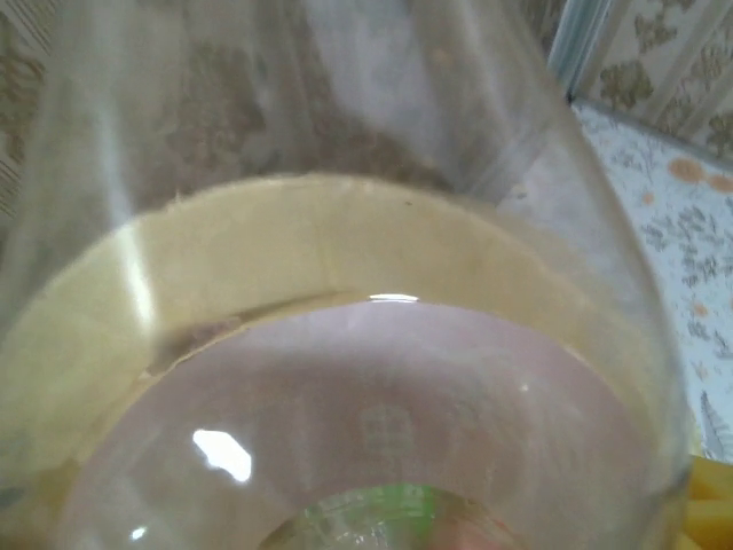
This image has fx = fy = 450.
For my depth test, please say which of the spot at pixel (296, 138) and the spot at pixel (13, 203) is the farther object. The spot at pixel (296, 138).
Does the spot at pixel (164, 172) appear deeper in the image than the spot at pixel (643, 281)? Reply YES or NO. NO.
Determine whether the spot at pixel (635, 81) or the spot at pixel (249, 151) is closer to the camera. The spot at pixel (249, 151).
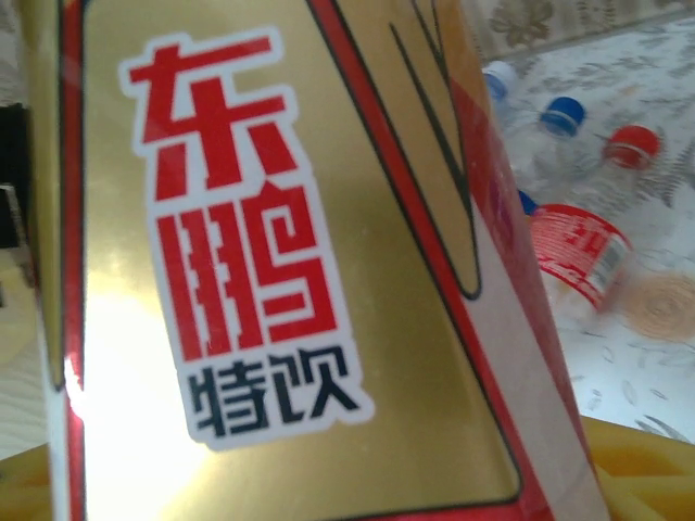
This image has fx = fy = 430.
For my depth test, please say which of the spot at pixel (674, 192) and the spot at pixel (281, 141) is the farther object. The spot at pixel (674, 192).
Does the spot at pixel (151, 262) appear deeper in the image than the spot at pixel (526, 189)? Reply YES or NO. NO.
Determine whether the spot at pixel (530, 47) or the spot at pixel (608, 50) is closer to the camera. The spot at pixel (608, 50).
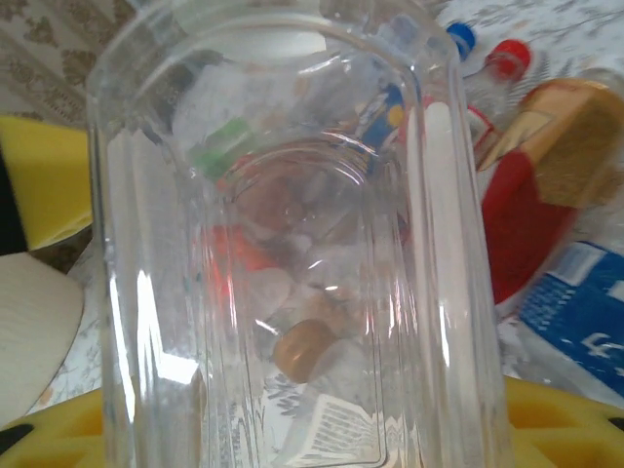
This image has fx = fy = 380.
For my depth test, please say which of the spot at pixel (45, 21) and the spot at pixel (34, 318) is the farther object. The spot at pixel (45, 21).
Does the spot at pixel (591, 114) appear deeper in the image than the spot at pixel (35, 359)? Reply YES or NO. NO.
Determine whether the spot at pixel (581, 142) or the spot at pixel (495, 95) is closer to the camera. The spot at pixel (581, 142).
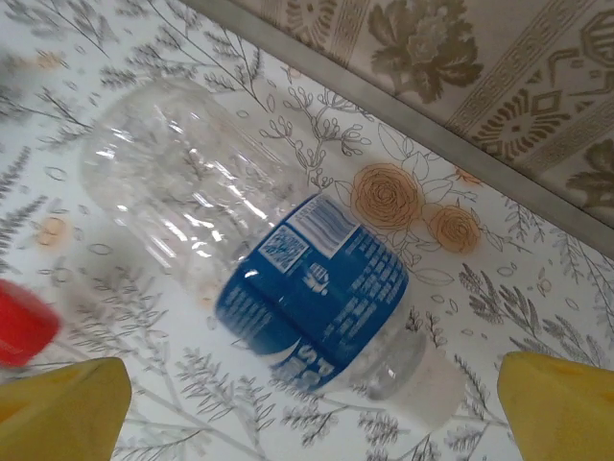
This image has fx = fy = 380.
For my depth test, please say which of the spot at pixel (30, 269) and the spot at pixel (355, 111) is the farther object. The spot at pixel (355, 111).
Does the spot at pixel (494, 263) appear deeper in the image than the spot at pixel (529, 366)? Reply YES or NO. YES.
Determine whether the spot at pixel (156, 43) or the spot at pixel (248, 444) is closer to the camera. The spot at pixel (248, 444).
